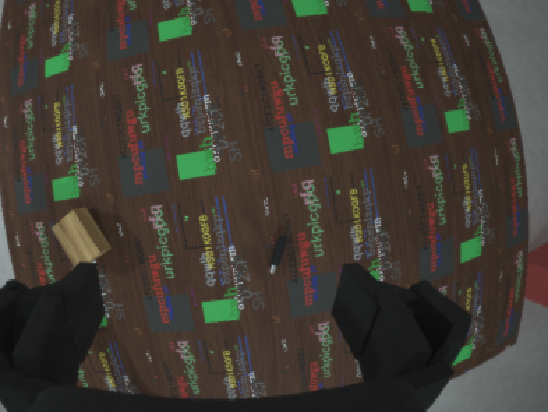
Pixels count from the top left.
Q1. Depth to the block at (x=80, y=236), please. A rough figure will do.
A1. 30 cm.

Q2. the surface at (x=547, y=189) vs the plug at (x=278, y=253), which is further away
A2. The surface at (x=547, y=189).

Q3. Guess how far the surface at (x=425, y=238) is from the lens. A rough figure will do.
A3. 37 cm.

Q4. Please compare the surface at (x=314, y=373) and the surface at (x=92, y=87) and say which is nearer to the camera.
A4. The surface at (x=92, y=87).

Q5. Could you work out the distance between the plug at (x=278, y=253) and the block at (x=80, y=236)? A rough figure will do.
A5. 23 cm.

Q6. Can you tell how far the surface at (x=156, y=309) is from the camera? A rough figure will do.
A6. 34 cm.

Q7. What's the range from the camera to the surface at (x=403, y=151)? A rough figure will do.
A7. 35 cm.

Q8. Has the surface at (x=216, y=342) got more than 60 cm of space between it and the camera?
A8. No.

